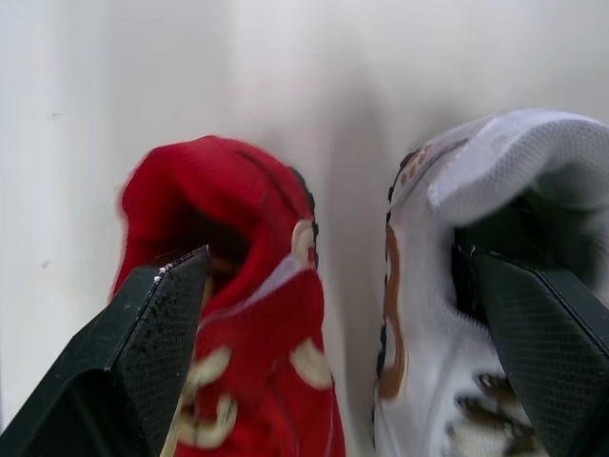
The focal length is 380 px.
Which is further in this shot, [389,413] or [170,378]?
[389,413]

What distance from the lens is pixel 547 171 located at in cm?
8.3

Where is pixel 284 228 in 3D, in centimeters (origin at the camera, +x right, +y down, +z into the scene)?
(-0.6, 0.0, 11.0)

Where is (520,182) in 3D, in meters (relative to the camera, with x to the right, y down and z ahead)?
(0.046, -0.010, 0.080)

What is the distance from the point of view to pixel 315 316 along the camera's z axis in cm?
11.9

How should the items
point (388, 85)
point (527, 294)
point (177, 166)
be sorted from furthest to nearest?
1. point (388, 85)
2. point (177, 166)
3. point (527, 294)

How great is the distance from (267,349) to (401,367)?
3.7cm

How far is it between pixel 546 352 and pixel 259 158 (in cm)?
9.0

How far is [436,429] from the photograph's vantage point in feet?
0.32

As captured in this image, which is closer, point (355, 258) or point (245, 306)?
point (245, 306)

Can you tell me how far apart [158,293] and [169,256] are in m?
0.02

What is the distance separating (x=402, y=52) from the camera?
6.15 inches

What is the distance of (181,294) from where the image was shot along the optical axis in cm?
7.9

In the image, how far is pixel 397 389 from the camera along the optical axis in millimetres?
108

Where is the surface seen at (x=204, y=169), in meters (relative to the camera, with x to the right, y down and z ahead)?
(-0.028, -0.016, 0.102)

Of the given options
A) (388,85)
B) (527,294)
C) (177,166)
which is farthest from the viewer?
(388,85)

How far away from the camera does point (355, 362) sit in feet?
0.52

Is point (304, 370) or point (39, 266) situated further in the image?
point (39, 266)

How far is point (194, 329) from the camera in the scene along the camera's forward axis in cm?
8.8

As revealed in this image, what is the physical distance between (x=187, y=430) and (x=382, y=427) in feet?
0.20

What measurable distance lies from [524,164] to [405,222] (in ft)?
0.12

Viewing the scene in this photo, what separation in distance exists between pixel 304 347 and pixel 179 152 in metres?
0.07

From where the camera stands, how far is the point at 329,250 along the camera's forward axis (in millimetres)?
164
